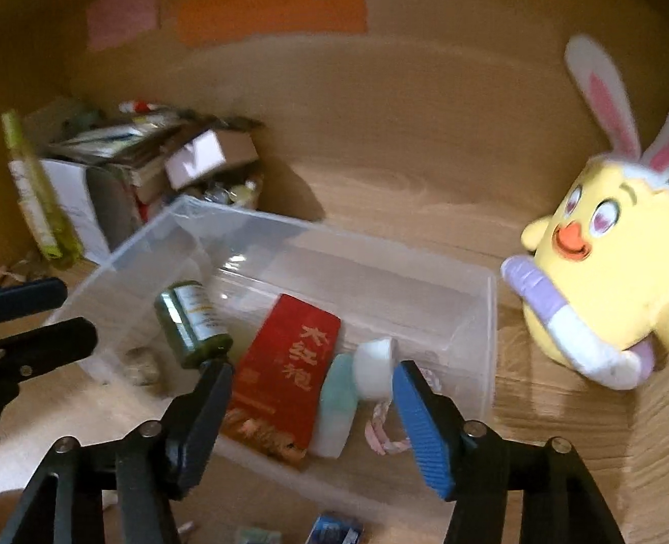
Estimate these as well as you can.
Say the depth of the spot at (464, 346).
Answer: 21.3 centimetres
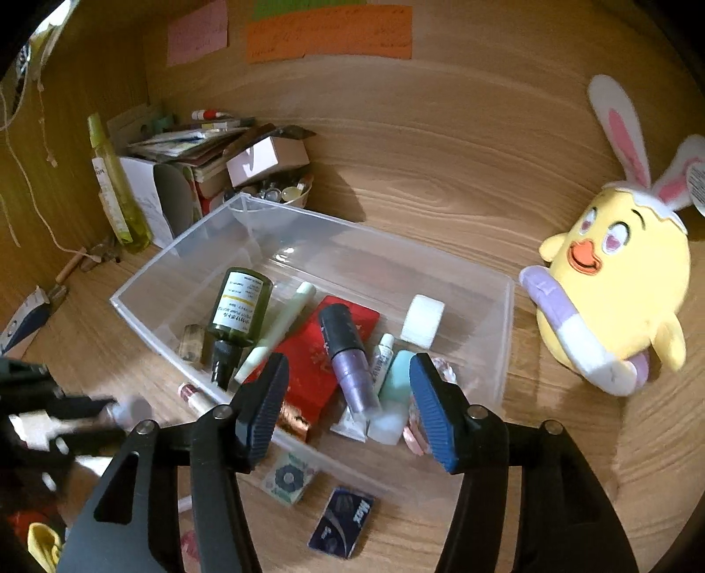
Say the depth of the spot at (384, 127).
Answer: 25.5 centimetres
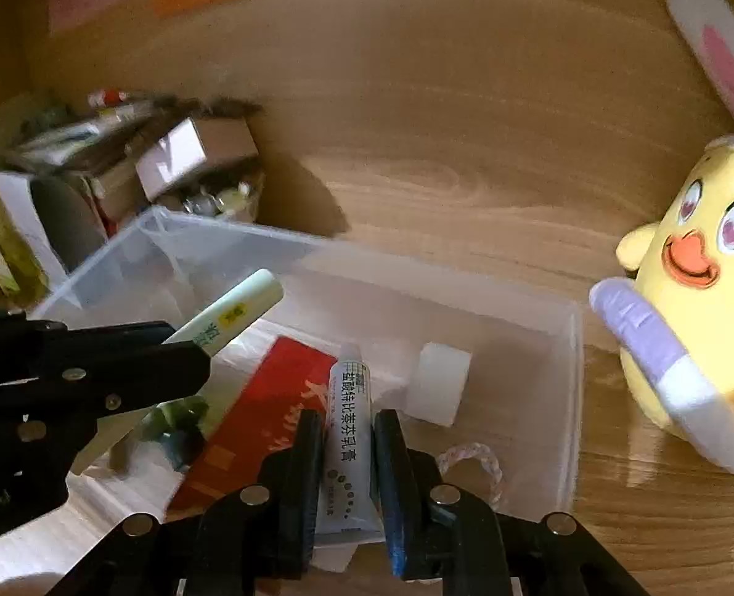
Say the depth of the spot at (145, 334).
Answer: 11.9 centimetres
